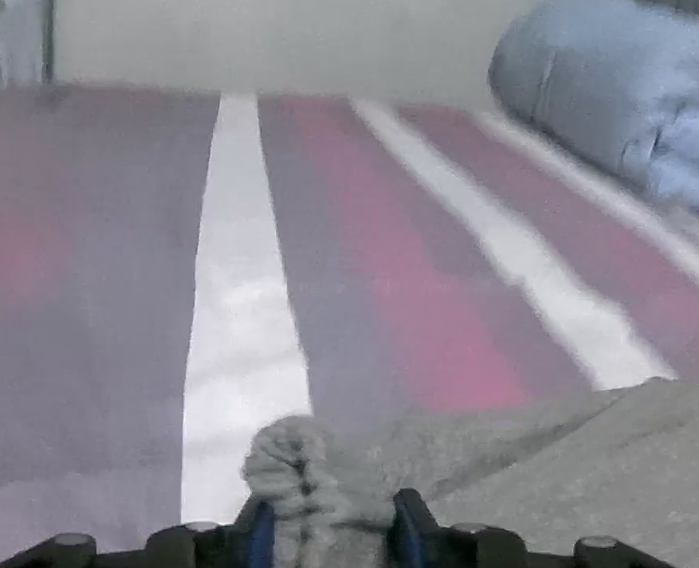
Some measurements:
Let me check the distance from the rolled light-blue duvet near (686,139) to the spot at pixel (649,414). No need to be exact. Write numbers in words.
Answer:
five hundred forty-four millimetres
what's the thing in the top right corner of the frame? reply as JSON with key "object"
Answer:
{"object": "rolled or bundled bedding"}
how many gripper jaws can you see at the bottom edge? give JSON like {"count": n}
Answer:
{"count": 2}
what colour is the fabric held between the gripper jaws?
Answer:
grey
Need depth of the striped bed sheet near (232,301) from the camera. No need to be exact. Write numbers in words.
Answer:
three hundred seven millimetres
